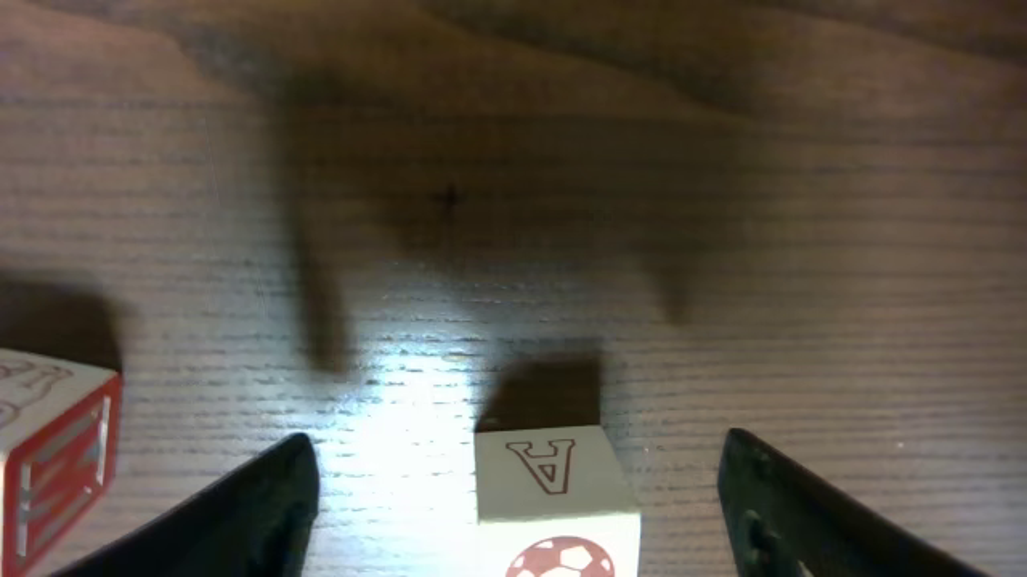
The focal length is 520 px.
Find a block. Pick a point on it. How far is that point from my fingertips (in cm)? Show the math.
Where the fingertips would meet: at (507, 477), depth ~ 9.5 cm
Block: at (557, 507), depth ~ 9.7 cm
Ahead = object depth - fingertip depth = 9.7 - 9.5 = 0.2 cm
Right of the fingertips ~ 0.9 cm
Down from the fingertips ~ 0.6 cm
Straight-line distance = sqrt(ahead**2 + right**2 + down**2) = sqrt(0.2**2 + 0.9**2 + 0.6**2) = 1.1 cm
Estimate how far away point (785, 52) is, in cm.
10.4
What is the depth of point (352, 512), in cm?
12.6
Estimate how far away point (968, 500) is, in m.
0.14
